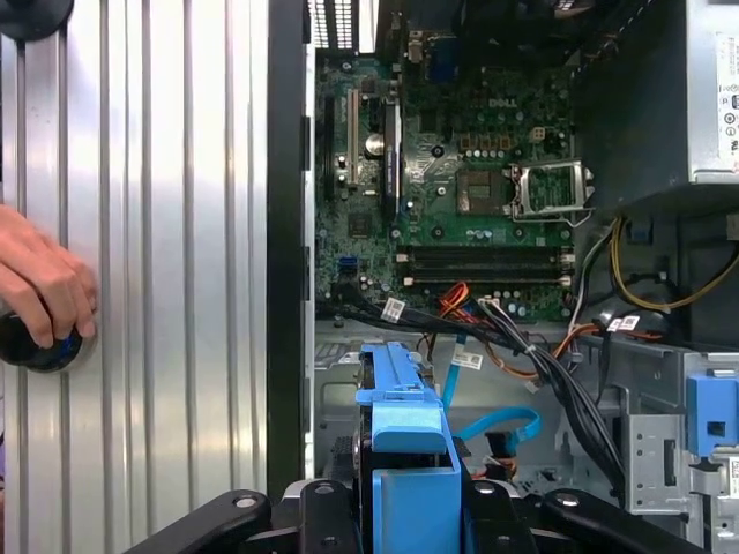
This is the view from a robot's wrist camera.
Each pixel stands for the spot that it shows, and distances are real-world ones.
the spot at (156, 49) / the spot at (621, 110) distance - 42.1 centimeters
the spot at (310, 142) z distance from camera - 26.8 centimeters
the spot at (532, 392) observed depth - 43.4 centimeters
